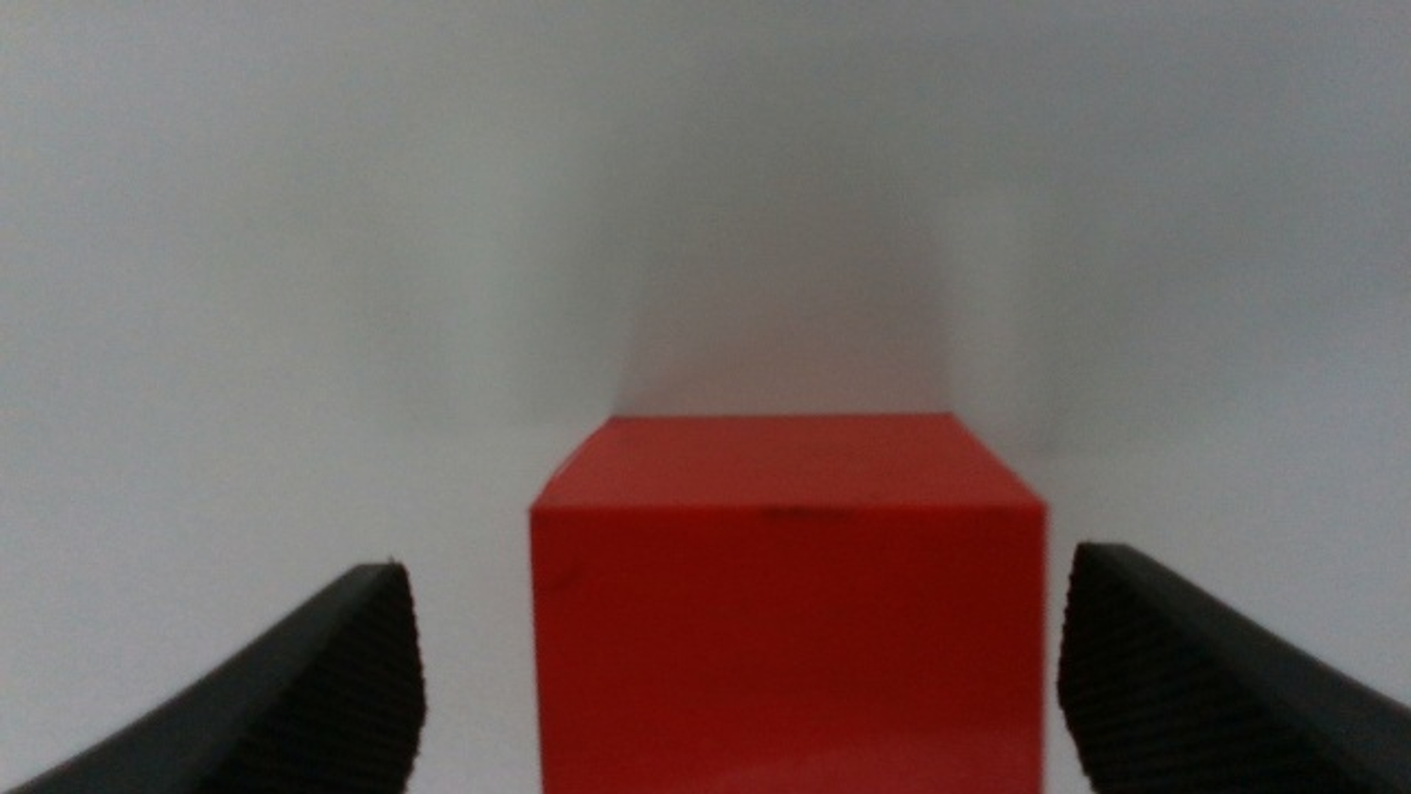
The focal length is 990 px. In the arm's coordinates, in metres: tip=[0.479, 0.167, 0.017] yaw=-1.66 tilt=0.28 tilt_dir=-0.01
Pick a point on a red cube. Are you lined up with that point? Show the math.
Red cube: at (790, 559)
Going straight down, the gripper lands at: (752, 671)
Offset right in the picture ≈ 0.003 m
Offset up in the picture ≈ 0.017 m
Picture right, in the arm's axes = (cos(yaw), sin(yaw)) = (cos(-1.66), sin(-1.66)) = (-0.089, -0.996)
Picture up, in the arm's axes = (-sin(yaw), cos(yaw)) = (0.996, -0.089)
Move = offset right × picture right + offset up × picture up = 0.003 × (-0.089, -0.996) + 0.017 × (0.996, -0.089) = (0.017, -0.005) m
New position = tip + move = (0.479, 0.167) + (0.017, -0.005) = (0.496, 0.162) m
Distance to move = √(0.017² + (-0.005)²) = 0.018 m
Lined up (within 0.02 m)? 0.018 < 0.02, so yes
